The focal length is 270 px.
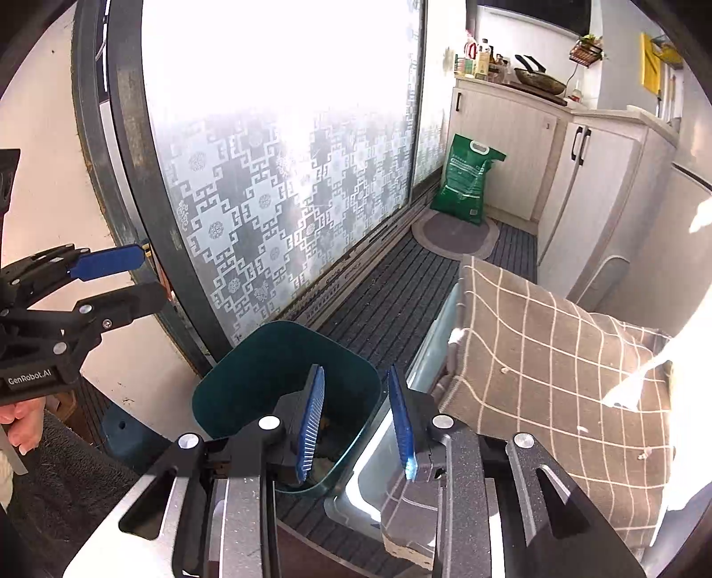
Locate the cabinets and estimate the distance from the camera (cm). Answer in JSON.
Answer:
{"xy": [502, 147], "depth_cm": 104.3}

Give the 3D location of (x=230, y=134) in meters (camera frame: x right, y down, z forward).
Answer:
(-0.186, -0.246, 0.318)

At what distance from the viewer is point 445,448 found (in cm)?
6.8

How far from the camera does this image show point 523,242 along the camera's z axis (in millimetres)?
1156

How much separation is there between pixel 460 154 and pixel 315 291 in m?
1.025

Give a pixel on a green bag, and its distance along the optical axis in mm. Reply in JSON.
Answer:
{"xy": [467, 182], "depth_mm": 1169}

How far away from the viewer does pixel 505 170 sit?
1.113 metres

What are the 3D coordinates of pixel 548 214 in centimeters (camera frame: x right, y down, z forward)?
(86.0, -38.2, 95.6)

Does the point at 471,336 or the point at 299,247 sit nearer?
the point at 471,336

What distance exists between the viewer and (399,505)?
12.5 centimetres

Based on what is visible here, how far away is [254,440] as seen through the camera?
0.217ft

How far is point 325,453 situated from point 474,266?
19.12 inches

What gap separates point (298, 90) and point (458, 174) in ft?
3.374

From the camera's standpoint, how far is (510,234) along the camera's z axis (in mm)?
1209

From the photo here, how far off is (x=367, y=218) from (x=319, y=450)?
0.668 meters

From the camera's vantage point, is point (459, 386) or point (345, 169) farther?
point (345, 169)

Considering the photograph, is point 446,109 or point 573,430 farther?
point 446,109

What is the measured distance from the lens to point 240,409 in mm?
430

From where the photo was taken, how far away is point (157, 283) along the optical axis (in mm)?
118

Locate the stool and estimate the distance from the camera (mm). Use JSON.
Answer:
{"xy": [441, 324], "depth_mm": 250}
